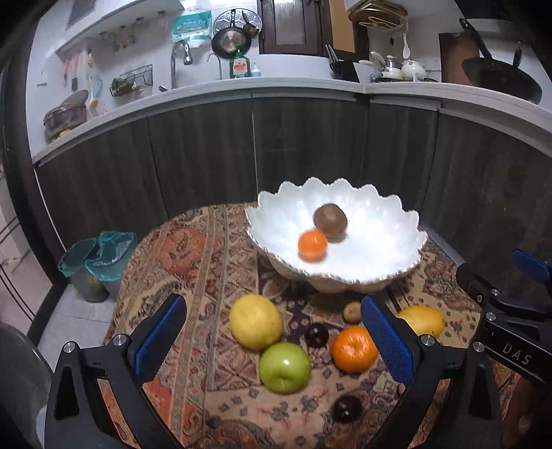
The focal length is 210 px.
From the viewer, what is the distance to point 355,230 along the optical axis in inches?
14.76

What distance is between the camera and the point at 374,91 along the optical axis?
0.561 metres

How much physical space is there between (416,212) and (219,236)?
13.80 inches

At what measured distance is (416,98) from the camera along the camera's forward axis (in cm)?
40.0

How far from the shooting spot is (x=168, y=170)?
72.6 centimetres

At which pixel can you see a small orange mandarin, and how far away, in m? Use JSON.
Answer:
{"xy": [312, 244], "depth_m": 0.302}

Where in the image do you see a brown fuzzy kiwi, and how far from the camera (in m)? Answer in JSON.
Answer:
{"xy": [330, 216], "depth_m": 0.336}

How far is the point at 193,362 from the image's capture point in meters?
0.186

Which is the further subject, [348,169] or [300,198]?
[348,169]

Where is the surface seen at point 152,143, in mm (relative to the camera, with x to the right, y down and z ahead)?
(-460, -344, 657)

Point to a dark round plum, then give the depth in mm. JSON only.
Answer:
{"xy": [316, 335], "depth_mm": 199}

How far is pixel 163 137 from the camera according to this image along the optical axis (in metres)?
0.653

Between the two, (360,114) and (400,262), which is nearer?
(400,262)

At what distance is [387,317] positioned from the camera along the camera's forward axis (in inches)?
3.17

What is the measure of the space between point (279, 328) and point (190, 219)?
13.33 inches

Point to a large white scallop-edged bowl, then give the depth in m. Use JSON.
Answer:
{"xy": [390, 242], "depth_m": 0.323}

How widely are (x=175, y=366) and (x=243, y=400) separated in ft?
0.272

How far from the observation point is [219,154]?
728mm

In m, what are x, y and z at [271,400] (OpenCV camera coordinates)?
(-0.002, 0.155, 0.155)

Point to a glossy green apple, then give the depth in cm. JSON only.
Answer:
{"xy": [285, 368], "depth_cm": 15.1}

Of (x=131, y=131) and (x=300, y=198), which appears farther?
(x=131, y=131)

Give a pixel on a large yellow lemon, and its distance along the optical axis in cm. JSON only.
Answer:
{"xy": [256, 321], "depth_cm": 18.6}

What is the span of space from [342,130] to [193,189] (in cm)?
63.0
